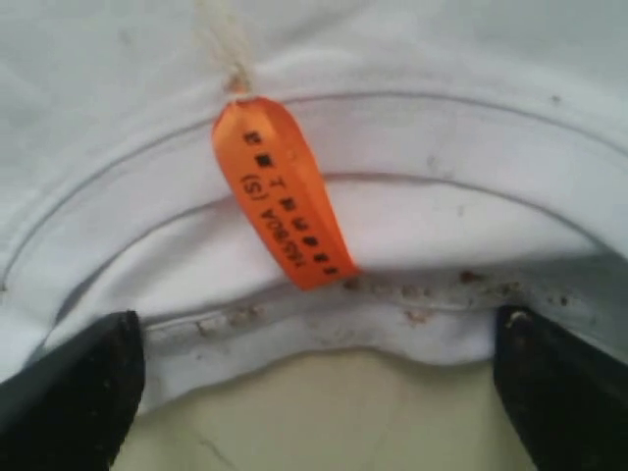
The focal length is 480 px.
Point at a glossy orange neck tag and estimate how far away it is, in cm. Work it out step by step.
Location: (280, 191)
Edge pixels: (245, 212), (320, 174)
Size in the image = sqrt((320 - 245)^2 + (212 - 174)^2) = 84 px
Real size ≈ 1.8 cm
Distance from the camera = focal length * real size / size in the image = 480 * 1.8 / 84 = 10.3 cm
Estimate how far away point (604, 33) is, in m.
0.097
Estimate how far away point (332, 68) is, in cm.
10.2
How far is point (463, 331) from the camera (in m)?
0.115
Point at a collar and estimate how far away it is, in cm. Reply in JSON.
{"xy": [392, 147], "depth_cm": 10.4}
